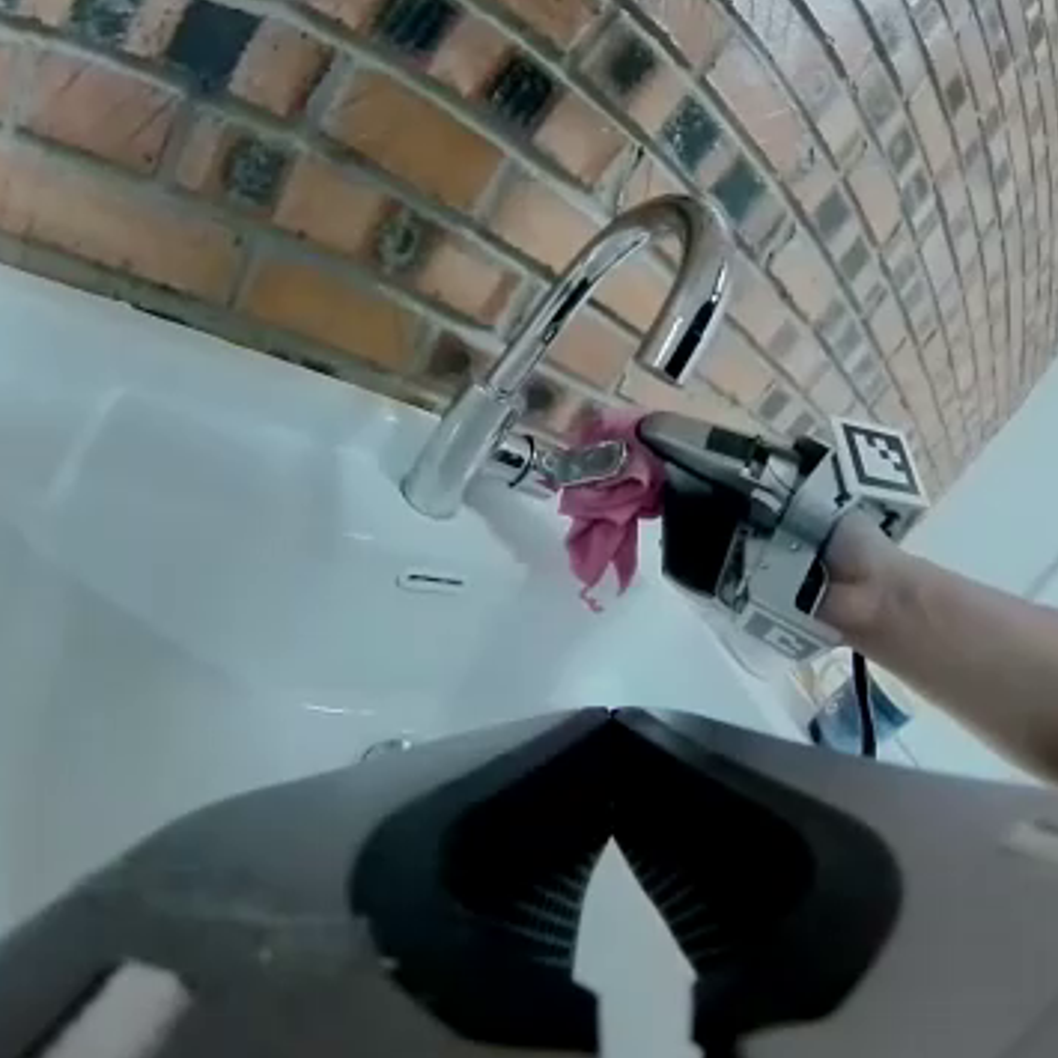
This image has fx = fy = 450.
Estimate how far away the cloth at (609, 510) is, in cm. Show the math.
Real span ≈ 6.0 cm
Edges: (560, 496), (643, 520)
Apparent span = sqrt((643 - 560)^2 + (520 - 496)^2) = 86 px
Distance = focal length * real span / apparent span = 450 * 6.0 / 86 = 31.4 cm
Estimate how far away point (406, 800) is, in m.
0.062
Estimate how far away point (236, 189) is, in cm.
19.9
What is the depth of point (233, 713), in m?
0.229
